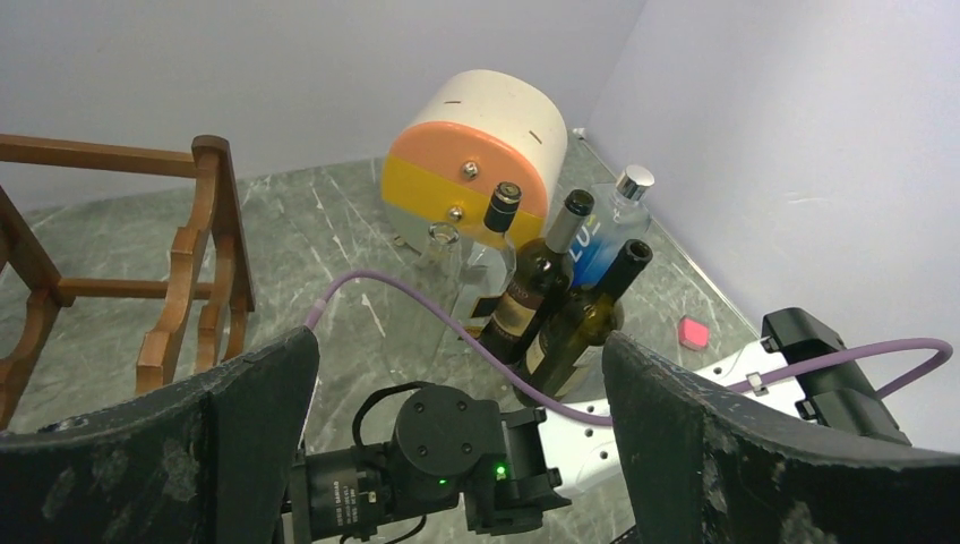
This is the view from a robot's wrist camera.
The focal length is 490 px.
Input: gripper has to go left to reach the wine bottle seen at column 558, row 362? Answer yes or no.
Output: No.
Input: After a 0.5 m push forward along its pointing axis, is the end effector still shy of the wine bottle seen at column 558, row 362? Answer yes or no.
Output: No.
Input: How far would my fingertips travel in a straight line to get to the black cap seen at column 505, row 201, in m? Leave out the unit.
Output: 0.344
